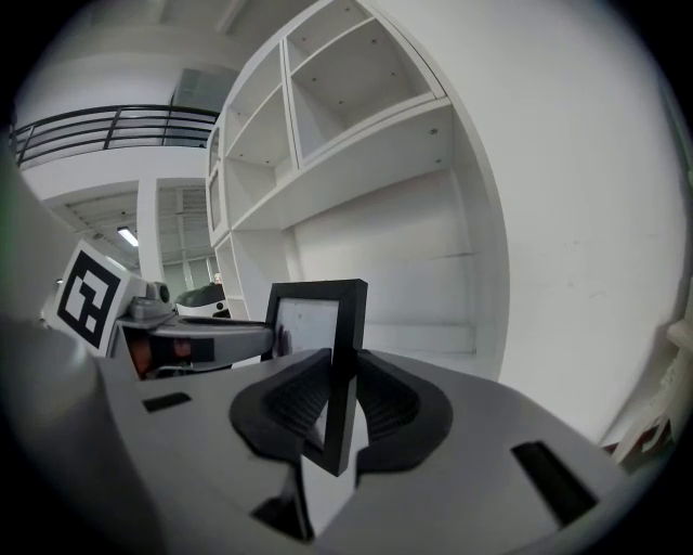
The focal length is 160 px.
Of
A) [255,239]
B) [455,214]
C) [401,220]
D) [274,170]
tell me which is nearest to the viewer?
[455,214]

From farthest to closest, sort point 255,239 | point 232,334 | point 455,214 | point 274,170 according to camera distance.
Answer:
point 274,170 → point 255,239 → point 455,214 → point 232,334

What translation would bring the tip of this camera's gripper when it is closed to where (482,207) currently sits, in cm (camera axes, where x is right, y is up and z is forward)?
(20.3, 14.7, 8.0)

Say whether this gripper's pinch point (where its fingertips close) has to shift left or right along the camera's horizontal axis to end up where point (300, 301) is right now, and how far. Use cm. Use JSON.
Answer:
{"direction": "left", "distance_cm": 3.3}

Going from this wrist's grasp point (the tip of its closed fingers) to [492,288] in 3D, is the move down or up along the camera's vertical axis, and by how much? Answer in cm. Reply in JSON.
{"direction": "up", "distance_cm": 2.7}

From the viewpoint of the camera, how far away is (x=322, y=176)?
31.7 cm

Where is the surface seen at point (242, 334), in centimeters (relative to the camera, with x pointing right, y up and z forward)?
(-8.3, -4.9, 11.3)

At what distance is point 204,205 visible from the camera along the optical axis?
2.241 meters

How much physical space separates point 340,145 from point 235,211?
19.97 inches

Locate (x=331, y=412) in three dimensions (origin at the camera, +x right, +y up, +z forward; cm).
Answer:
(-1.1, -10.8, 10.3)

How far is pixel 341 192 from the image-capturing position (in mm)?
429

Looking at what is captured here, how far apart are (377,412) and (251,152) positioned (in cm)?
81.7

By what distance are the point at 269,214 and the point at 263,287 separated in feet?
0.964

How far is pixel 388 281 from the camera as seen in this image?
1.714 ft

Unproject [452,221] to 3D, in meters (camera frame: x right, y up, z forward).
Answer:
(0.280, 0.134, 0.379)

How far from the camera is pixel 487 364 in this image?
0.207 m

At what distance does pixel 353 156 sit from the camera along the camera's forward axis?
262 mm

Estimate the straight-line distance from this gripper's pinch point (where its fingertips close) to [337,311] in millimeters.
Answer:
27

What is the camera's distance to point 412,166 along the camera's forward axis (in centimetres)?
32.4

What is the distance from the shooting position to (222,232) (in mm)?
544

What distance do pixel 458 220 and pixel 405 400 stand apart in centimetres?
45.2

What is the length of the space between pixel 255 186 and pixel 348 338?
746 mm

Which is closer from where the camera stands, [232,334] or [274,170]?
[232,334]

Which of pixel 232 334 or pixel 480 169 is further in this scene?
pixel 480 169

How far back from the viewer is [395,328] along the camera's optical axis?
495 mm

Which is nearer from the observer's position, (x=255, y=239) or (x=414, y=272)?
(x=414, y=272)

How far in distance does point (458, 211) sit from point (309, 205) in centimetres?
42.9
